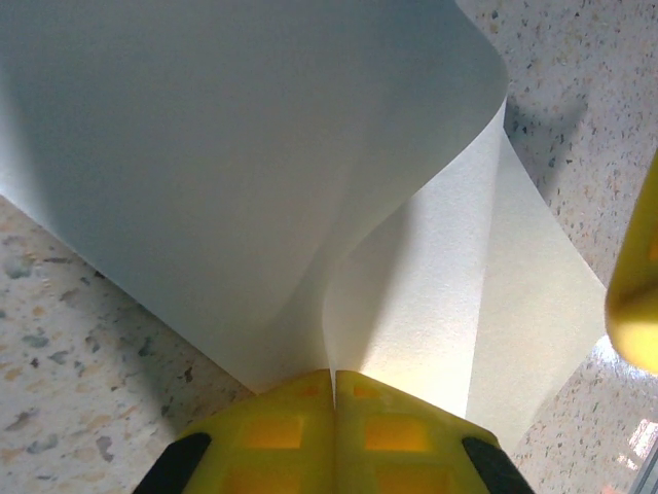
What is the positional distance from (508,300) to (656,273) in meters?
0.070

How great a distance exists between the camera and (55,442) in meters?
0.064

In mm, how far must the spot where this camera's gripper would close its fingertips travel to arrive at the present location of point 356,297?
23

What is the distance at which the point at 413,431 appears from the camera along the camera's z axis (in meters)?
0.068

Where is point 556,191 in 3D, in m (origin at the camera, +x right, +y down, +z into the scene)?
(0.081, -0.019, 0.142)

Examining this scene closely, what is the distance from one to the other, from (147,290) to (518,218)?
113mm

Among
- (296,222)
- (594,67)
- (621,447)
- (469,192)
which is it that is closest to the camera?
(296,222)

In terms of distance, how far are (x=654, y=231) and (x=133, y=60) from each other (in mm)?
92

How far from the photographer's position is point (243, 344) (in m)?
0.080

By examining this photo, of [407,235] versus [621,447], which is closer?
[407,235]

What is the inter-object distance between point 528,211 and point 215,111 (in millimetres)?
108

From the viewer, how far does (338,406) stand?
7.3 centimetres

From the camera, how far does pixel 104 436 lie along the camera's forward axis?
68 millimetres

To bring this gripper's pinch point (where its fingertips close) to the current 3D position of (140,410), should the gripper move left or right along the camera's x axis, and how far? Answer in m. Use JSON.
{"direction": "left", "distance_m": 0.035}

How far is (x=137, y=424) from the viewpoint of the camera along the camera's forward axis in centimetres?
7.1

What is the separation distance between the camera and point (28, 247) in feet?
0.191

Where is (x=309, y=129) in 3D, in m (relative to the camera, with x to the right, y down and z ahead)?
(-0.004, -0.024, 0.082)

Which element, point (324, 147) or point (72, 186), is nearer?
point (72, 186)

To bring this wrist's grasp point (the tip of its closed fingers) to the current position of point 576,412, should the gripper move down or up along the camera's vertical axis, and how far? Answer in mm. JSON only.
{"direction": "down", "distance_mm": 41}

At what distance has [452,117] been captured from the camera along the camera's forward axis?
10.6cm

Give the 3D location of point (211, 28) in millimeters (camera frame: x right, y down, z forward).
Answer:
(-20, -38, 68)

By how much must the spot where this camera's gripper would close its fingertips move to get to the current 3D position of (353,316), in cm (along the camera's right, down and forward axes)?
(0.4, -1.8, 0.2)

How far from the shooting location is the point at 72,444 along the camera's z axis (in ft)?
0.214

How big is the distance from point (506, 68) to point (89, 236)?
115 mm

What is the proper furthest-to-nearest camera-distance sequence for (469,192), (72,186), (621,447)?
(621,447) → (469,192) → (72,186)

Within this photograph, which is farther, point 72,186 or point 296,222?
point 296,222

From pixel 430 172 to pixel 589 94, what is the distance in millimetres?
90
